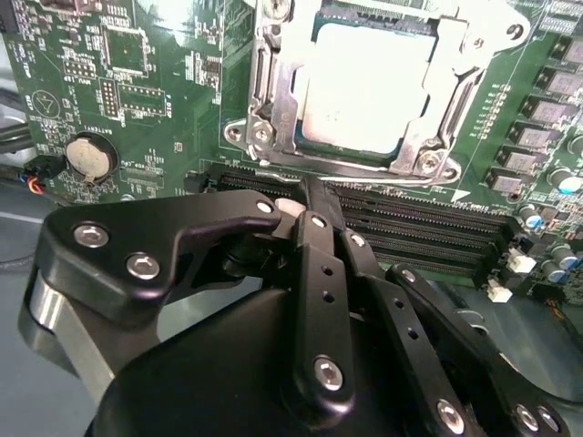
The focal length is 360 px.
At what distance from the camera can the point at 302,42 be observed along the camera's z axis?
5.02 inches

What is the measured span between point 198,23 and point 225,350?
120 millimetres

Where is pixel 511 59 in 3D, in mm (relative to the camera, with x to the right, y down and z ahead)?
(81, -57, 130)

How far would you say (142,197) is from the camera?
0.183 metres

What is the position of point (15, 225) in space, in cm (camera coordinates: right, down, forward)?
(-14.2, 0.5, 18.5)

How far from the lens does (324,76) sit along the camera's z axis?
133 millimetres

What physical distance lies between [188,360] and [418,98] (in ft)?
0.395

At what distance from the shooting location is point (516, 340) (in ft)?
0.565

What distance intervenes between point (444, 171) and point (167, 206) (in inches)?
4.86

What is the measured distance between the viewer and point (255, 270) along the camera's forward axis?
11.1 centimetres

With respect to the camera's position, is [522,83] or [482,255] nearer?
[522,83]

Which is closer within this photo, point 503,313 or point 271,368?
point 271,368

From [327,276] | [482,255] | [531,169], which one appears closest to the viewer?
[327,276]

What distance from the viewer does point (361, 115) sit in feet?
0.457

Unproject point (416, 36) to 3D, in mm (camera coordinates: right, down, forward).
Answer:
(44, -62, 123)

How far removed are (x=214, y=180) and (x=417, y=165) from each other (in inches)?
3.42

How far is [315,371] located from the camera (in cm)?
6.2

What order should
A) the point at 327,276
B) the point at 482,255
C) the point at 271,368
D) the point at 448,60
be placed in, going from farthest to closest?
1. the point at 482,255
2. the point at 448,60
3. the point at 327,276
4. the point at 271,368

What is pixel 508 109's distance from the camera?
0.459 ft

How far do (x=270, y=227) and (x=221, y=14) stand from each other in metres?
0.084

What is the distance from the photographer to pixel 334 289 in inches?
3.41

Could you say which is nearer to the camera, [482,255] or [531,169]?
[531,169]

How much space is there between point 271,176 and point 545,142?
11.5cm
